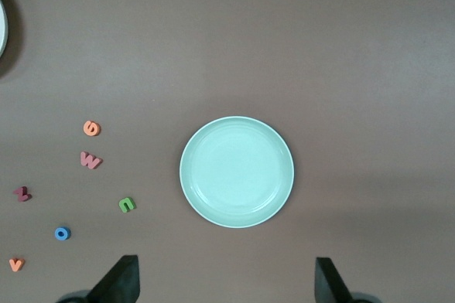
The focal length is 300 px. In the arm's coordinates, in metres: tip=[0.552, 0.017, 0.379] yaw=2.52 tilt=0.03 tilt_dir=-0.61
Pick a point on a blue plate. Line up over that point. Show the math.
Blue plate: at (236, 172)
Going straight down, the gripper lands at: (247, 163)
Error right in the picture ≈ -0.019 m
Error up in the picture ≈ -0.016 m
Picture right, in the arm's axes = (cos(yaw), sin(yaw)) = (cos(2.52), sin(2.52)) = (-0.813, 0.582)
Picture up, in the arm's axes = (-sin(yaw), cos(yaw)) = (-0.582, -0.813)
Move = error right × picture right + error up × picture up = -0.019 × (-0.813, 0.582) + (-0.016) × (-0.582, -0.813) = (0.025, 0.002) m
New position = tip + move = (0.552, 0.017) + (0.025, 0.002) = (0.577, 0.019) m
Distance to move = √(0.025² + 0.002²) = 0.025 m
Lined up to begin with (within 0.02 m)? 0.025 ≥ 0.02, so no
